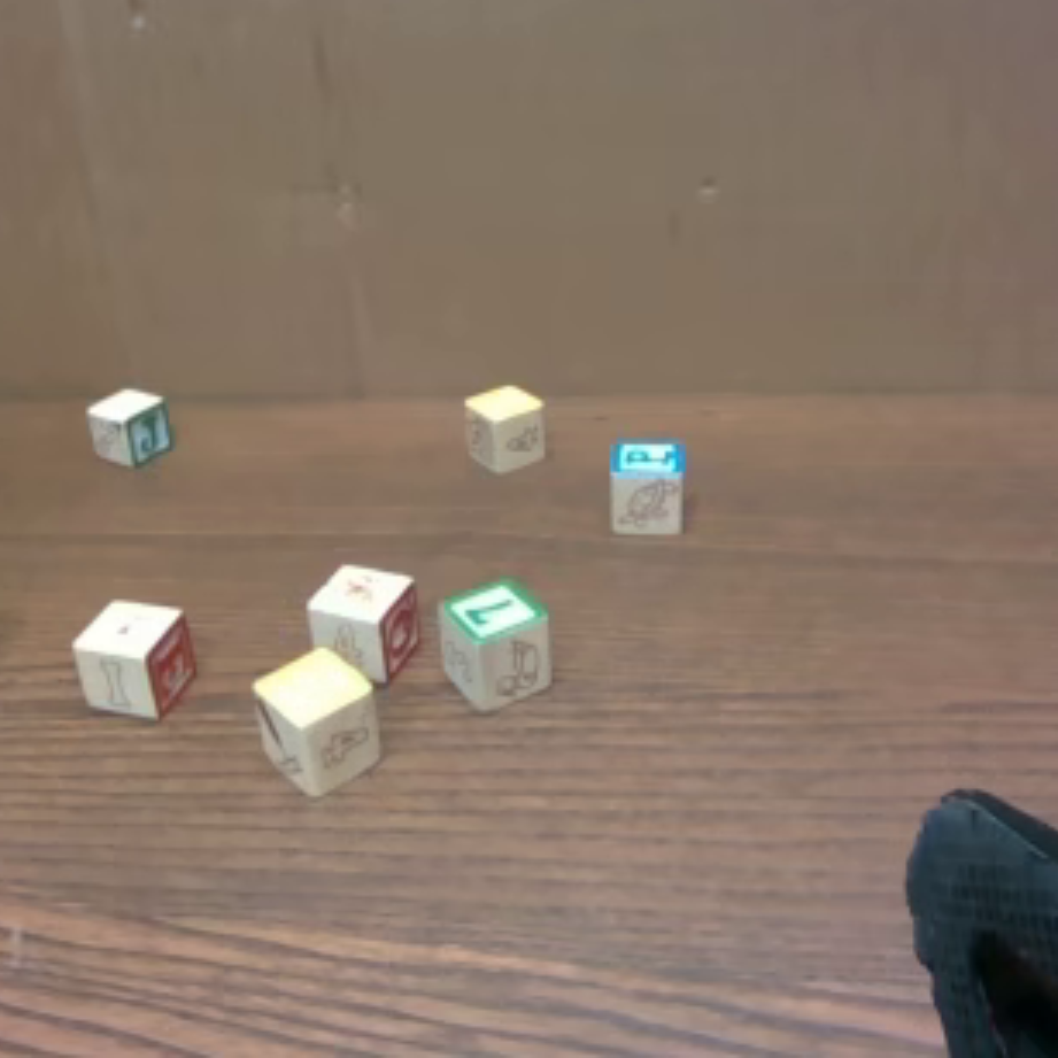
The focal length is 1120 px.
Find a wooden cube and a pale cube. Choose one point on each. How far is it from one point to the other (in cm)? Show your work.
Wooden cube: pixel (308, 697), depth ≈ 36.1 cm
Pale cube: pixel (132, 646), depth ≈ 40.0 cm
Difference across the image ≈ 6.6 cm
Depth difference = 40.0 − 36.1 = 3.9 cm
Straight-line distance = √(difference across the image² + depth difference²) = √(6.6² + 3.9²) = 7.7 cm
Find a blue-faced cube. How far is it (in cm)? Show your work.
Position in the image: (646, 460)
Edges: (647, 442), (647, 532)
Apparent size = 532 − 442 = 90 px
Real size ≈ 3.9 cm
Distance from the camera = focal length × real size / apparent size = 1120 × 3.9 / 90 = 48.5 cm
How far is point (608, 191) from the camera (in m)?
0.58
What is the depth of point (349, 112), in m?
0.59
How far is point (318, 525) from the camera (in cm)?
52.6
